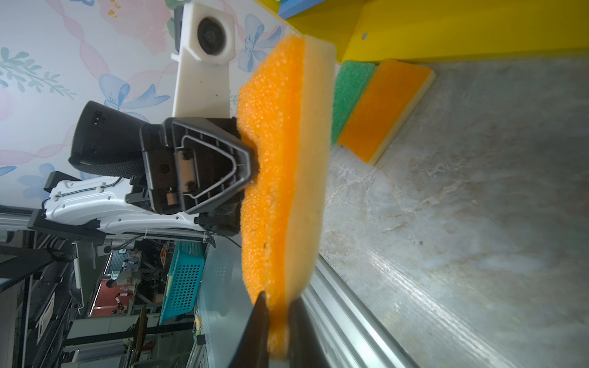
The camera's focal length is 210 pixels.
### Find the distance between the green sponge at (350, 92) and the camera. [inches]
12.3 in

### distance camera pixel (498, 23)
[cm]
18.7 cm

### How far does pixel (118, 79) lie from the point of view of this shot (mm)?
518 mm

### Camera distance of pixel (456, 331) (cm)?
18.0 cm

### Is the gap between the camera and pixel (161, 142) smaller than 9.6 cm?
no

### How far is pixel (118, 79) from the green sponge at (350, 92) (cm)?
56.3 cm

